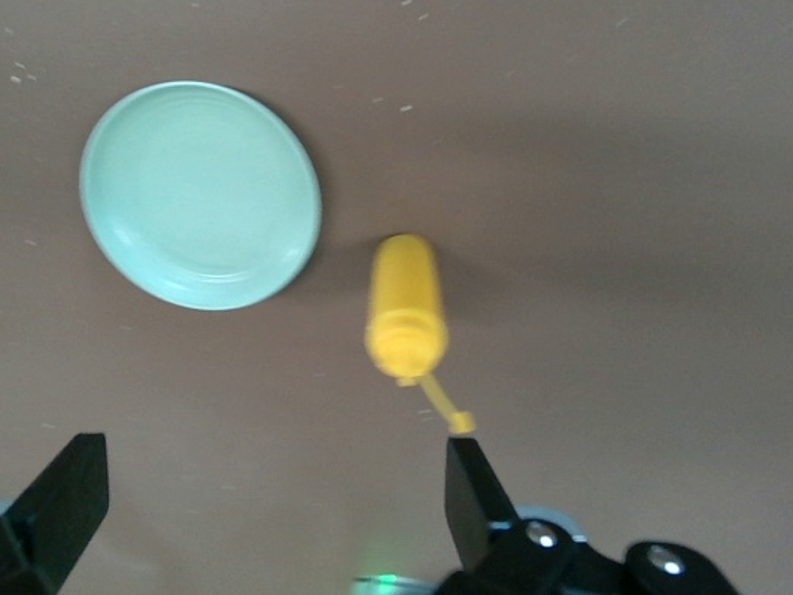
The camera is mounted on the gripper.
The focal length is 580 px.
Looking at this frame, how far are the fingertips from the yellow squeeze bottle?
A) 8.1 inches
B) 3.7 inches
C) 5.5 inches
D) 2.4 inches
Answer: A
